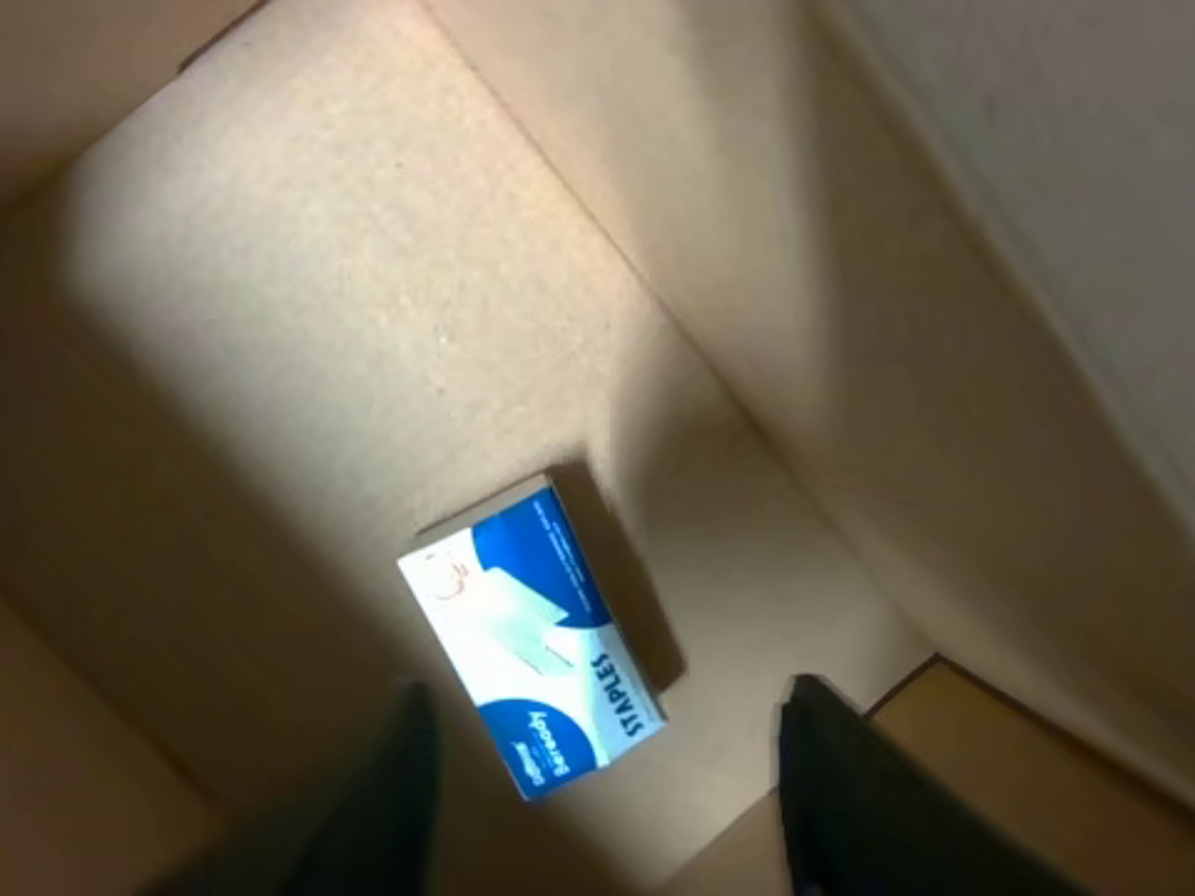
the box longest dimension:
5.3 cm
the box width across:
2.8 cm
estimated depth of the box:
14.1 cm
